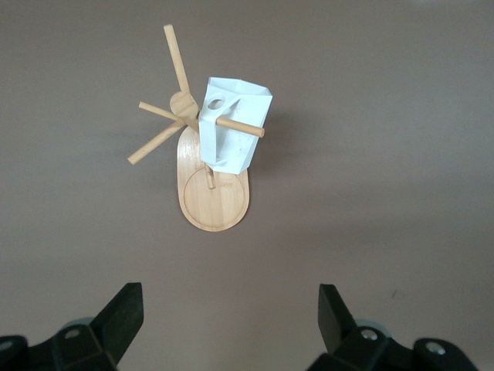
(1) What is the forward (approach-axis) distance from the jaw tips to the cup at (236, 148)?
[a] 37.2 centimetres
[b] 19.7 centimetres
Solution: [b] 19.7 centimetres
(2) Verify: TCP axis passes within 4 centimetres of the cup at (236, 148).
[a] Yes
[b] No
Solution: [b] No
